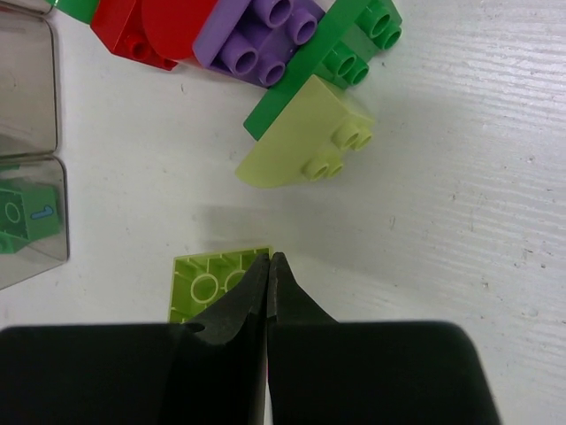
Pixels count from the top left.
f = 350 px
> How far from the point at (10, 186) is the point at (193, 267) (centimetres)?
About 12.4 cm
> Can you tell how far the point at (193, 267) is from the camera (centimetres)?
About 16.6 cm
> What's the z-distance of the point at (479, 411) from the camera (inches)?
About 1.2 in
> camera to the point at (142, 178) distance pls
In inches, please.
About 7.8 in
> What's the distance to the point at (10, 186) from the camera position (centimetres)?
About 19.6 cm
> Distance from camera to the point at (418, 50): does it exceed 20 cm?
No
